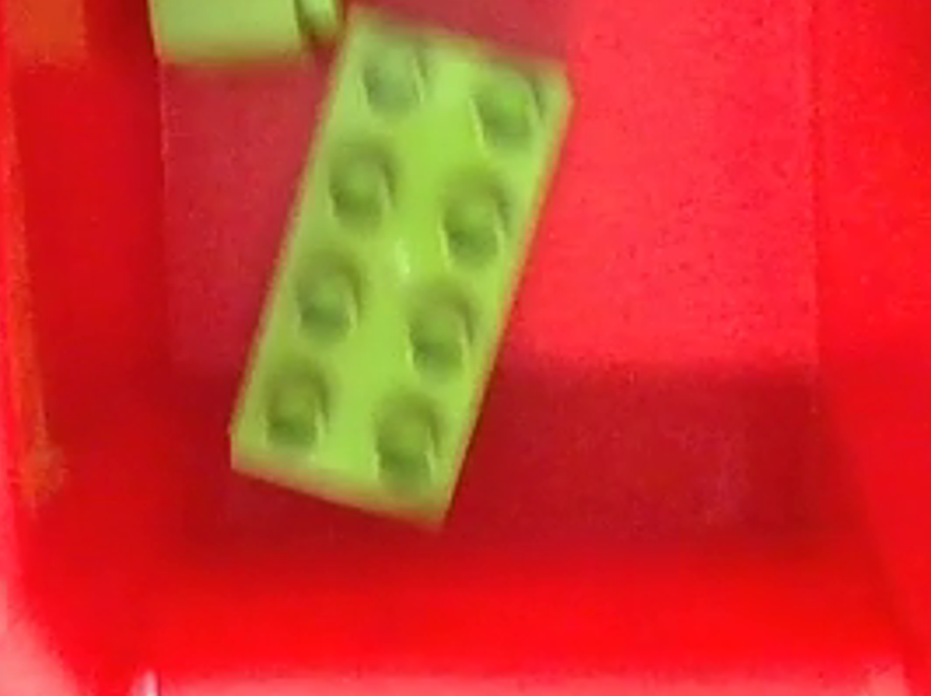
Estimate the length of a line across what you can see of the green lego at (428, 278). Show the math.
True size ≈ 3.2 cm
Endpoints: (289, 237), (510, 302)
Size in pixels = √((510 − 289)² + (302 − 237)²) = 230 px
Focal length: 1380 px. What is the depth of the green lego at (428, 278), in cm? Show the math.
Depth = focal length × true size / size in pixels = 1380 × 3.2 / 230 = 19.2 cm
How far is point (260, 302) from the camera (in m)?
0.209
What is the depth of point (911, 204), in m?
0.164
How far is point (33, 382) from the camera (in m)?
0.145
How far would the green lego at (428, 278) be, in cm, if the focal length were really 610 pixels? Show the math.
Depth = focal length × true size / size in pixels = 610 × 3.2 / 230 = 8.5 cm
